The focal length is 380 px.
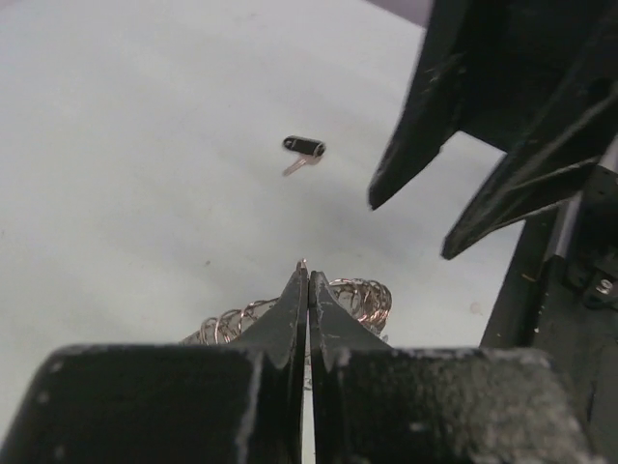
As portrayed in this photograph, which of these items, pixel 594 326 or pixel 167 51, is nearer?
pixel 594 326

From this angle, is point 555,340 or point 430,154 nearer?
point 430,154

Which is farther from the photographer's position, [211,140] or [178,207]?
[211,140]

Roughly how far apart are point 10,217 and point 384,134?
1.309 ft

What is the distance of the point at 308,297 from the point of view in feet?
0.39

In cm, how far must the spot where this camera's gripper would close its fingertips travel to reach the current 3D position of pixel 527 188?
10.5

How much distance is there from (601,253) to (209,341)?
1.348 ft

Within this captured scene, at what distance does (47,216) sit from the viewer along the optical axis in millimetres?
344

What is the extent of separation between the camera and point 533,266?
1.323ft

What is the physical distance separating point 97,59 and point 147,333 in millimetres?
358

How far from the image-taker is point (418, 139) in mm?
184

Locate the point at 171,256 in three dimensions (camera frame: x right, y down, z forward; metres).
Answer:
(-0.128, 0.020, 0.341)

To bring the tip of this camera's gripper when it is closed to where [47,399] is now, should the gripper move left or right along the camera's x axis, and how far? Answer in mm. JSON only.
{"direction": "left", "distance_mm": 21}

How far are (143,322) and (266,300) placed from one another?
0.10 meters

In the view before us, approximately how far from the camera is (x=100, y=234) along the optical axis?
0.34 m

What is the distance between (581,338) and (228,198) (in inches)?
14.50

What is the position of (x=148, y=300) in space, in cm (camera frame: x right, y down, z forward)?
(-13.9, 5.5, 31.8)

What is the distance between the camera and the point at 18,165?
367 millimetres

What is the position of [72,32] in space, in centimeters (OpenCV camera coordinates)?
(-30.5, -25.8, 47.6)

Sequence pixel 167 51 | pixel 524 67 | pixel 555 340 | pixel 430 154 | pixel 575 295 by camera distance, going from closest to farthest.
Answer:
pixel 524 67, pixel 430 154, pixel 555 340, pixel 575 295, pixel 167 51

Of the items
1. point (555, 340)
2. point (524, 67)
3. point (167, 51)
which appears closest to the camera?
point (524, 67)

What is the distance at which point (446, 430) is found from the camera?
0.03 meters

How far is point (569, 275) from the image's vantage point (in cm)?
38.5

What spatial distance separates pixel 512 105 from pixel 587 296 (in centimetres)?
28.3

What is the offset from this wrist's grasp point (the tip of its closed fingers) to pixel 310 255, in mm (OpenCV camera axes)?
(0, 2, 213)

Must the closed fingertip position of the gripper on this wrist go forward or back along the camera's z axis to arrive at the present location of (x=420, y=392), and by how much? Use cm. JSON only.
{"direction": "back", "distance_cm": 11.7}

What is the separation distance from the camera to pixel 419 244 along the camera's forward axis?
0.39m
